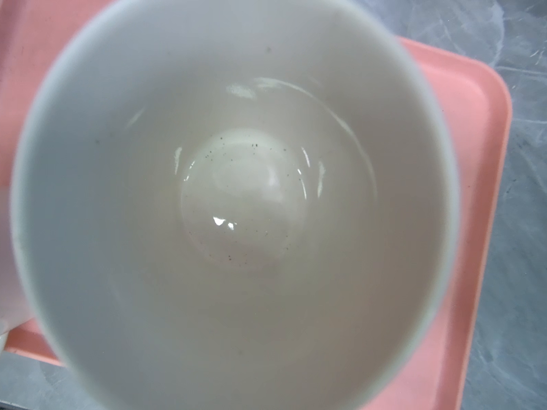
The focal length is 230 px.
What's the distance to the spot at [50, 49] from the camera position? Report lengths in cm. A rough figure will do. 15 cm
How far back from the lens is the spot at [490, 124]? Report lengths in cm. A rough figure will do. 20 cm
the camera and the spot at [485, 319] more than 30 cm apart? No
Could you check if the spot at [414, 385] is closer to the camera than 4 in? No
